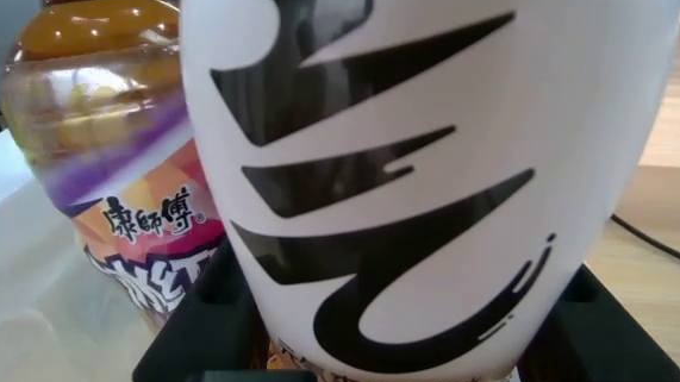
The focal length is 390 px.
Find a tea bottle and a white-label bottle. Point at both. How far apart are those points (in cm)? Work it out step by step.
Tea bottle: pixel (107, 167), depth ≈ 9.0 cm
White-label bottle: pixel (429, 167), depth ≈ 5.0 cm
Offset across the image ≈ 6.7 cm
Depth offset = 9.0 − 5.0 = 4.0 cm
Total distance = √(offset across the image² + depth offset²) = √(6.7² + 4.0²) = 7.8 cm
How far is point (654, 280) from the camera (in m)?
0.269
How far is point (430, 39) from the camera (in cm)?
4.3
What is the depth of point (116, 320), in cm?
20.6
